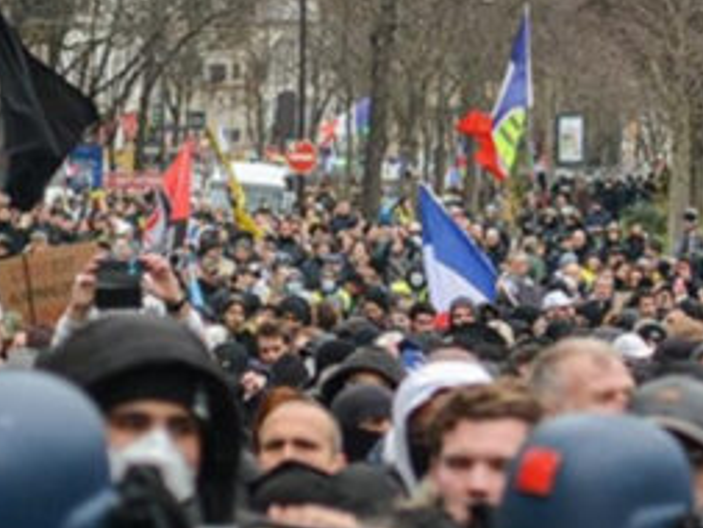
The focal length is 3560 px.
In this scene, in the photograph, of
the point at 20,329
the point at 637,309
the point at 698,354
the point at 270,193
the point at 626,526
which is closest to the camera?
the point at 626,526

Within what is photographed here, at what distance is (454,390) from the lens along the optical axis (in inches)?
299

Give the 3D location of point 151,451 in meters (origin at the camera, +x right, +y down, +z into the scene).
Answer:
(-0.30, 0.28, 5.33)

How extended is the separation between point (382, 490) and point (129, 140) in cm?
7179

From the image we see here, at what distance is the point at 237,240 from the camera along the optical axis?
41.5 metres

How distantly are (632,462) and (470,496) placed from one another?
5.98ft

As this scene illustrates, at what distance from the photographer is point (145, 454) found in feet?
17.4

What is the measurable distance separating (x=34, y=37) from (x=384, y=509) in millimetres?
54771

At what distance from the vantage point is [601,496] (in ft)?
15.9

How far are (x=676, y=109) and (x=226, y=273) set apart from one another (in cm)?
3180

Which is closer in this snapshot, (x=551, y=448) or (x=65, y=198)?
(x=551, y=448)

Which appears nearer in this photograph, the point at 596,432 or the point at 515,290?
the point at 596,432

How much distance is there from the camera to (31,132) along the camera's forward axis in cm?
1927

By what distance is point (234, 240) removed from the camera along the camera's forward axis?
139ft

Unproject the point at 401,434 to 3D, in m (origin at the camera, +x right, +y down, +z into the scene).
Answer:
(0.13, 0.44, 9.17)

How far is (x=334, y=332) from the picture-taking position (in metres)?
21.8

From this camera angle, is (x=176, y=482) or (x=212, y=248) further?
(x=212, y=248)

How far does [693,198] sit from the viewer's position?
66.0 metres

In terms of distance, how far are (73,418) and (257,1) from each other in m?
72.4

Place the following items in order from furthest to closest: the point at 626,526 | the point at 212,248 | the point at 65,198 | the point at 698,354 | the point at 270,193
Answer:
the point at 270,193 → the point at 65,198 → the point at 212,248 → the point at 698,354 → the point at 626,526

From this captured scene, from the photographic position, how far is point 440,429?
7.19 metres

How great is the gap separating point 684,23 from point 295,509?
57704mm

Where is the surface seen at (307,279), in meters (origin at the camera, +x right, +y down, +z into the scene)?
(-0.45, 0.15, 36.08)
